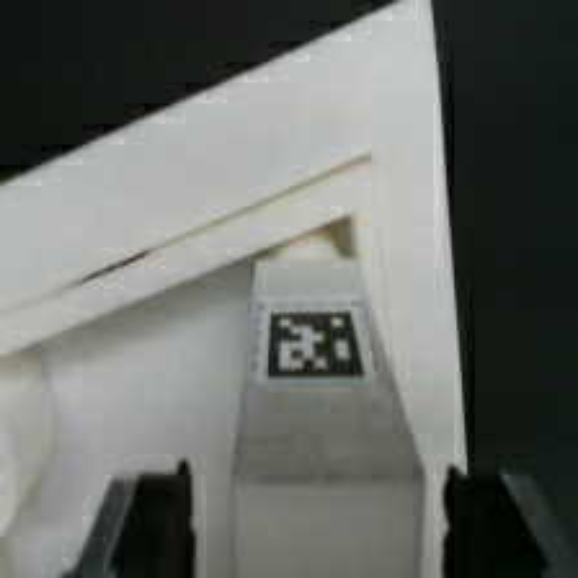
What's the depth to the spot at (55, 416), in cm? That's 15.4 cm.
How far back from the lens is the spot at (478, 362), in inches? That's 6.3 in.
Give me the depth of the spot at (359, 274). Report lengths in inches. About 4.4 in.
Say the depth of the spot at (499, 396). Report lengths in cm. That's 16.4 cm.
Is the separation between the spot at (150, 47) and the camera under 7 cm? no
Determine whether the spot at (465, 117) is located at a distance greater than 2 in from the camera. yes
